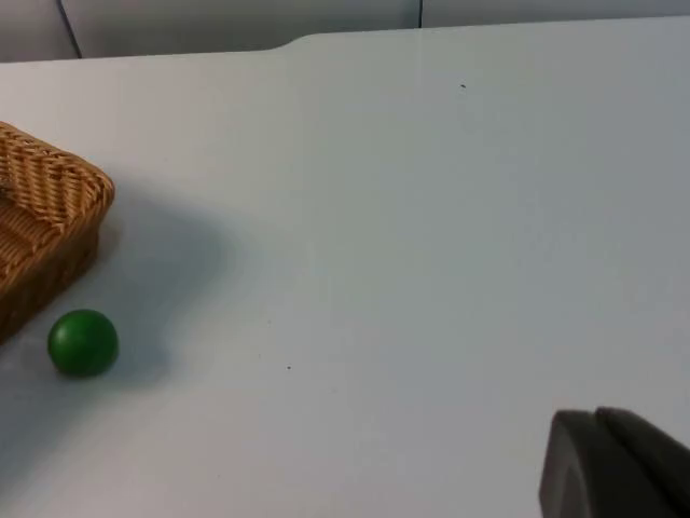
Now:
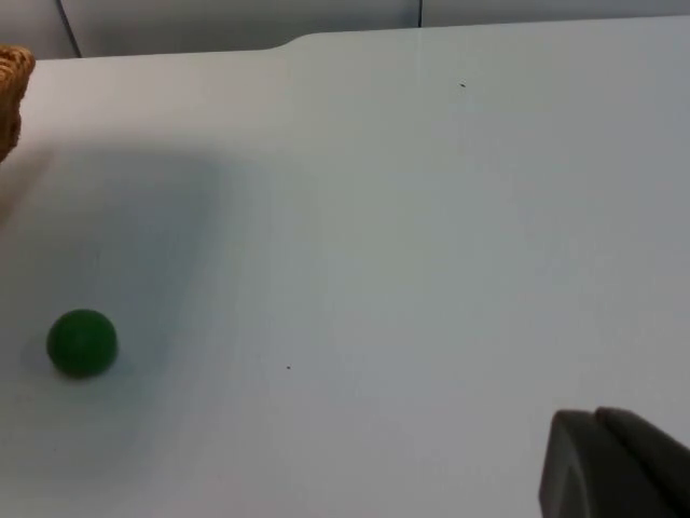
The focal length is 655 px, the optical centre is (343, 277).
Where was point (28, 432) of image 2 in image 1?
[28, 432]
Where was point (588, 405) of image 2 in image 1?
[588, 405]
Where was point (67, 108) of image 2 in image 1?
[68, 108]
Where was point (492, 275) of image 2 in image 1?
[492, 277]
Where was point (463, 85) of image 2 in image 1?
[463, 86]
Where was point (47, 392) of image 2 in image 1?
[48, 393]
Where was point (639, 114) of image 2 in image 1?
[640, 115]
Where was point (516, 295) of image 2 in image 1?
[517, 296]
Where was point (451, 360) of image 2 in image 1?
[451, 362]
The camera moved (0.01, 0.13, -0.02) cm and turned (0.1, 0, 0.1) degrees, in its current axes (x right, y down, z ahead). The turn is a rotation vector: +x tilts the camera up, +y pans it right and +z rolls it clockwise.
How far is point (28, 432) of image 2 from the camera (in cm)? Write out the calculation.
Match in image 1: (28, 432)
Lens distortion: small
Without the rotation = (28, 432) rotated by (-0.1, 0, -0.1) degrees = (28, 434)
Shift in y = 434 - 432 = 2 px, too small to triangulate
Depth ~ 43.3 cm
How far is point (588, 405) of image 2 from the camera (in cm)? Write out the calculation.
Match in image 1: (588, 405)
Lens distortion: small
Without the rotation = (588, 405) rotated by (-0.1, 0, -0.1) degrees = (588, 406)
Shift in y = 406 - 405 = 1 px, too small to triangulate
Depth ~ 43.3 cm
